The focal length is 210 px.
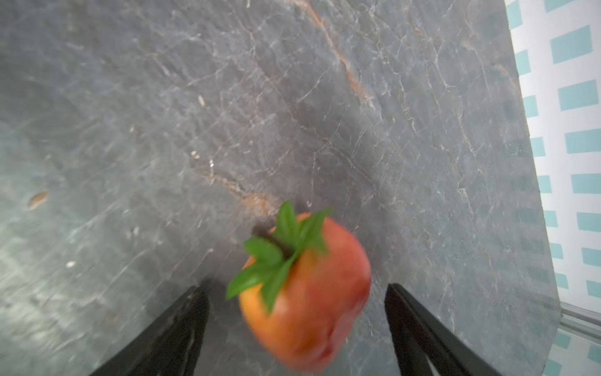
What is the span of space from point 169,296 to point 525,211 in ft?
1.338

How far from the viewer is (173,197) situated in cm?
9.4

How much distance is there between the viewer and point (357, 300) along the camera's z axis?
3.29 inches

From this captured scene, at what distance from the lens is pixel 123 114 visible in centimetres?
8.6

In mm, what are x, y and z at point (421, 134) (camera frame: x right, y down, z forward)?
(107, -35, 178)

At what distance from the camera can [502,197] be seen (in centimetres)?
24.8

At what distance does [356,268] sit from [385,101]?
0.122 m

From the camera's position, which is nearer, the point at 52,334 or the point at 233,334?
the point at 52,334

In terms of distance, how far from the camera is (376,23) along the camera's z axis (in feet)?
0.505

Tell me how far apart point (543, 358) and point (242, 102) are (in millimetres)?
522

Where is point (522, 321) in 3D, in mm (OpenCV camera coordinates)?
(296, 173, 273)

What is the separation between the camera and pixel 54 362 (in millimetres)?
76

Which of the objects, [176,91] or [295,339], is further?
[176,91]

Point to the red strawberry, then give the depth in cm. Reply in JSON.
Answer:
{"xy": [305, 293], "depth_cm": 7.4}

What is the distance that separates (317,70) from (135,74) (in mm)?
94

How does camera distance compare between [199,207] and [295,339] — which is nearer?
[295,339]

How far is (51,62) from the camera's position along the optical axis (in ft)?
0.252

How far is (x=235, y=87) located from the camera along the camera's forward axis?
10.7 cm
